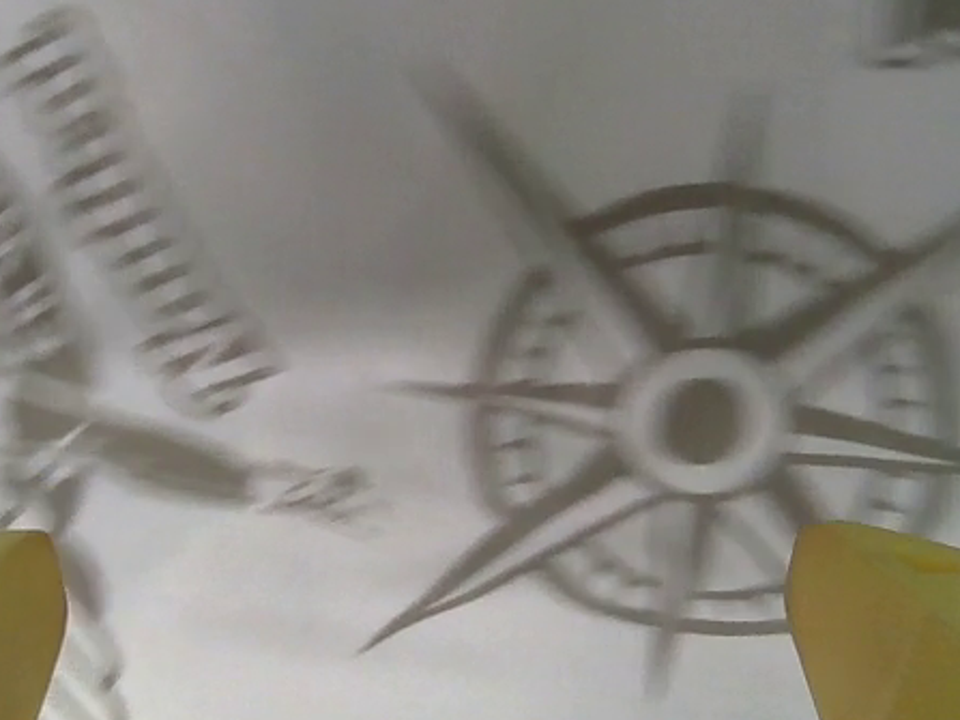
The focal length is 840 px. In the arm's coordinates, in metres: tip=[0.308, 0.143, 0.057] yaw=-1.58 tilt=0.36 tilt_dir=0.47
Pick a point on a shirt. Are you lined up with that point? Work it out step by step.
Shirt: at (374, 274)
Going straight down, the gripper lands at: (468, 442)
Gap right in the image ~ -0.013 m
Gap up in the image ~ 0.027 m
Image right, in the arm's axes = (cos(yaw), sin(yaw)) = (cos(-1.58), sin(-1.58)) = (-0.009, -1.000)
Image up, in the arm's axes = (-sin(yaw), cos(yaw)) = (1.000, -0.009)
Move = gap right * image right + gap up * image up = -0.013 * (-0.009, -1.000) + 0.027 * (1.000, -0.009) = (0.027, 0.013) m
Goal = tip + move = (0.308, 0.143) + (0.027, 0.013) = (0.335, 0.156) m
Distance to move = sqrt(0.027**2 + 0.013**2) = 0.030 m
Lined up (within 0.02 m)? 0.030 >= 0.02, so no
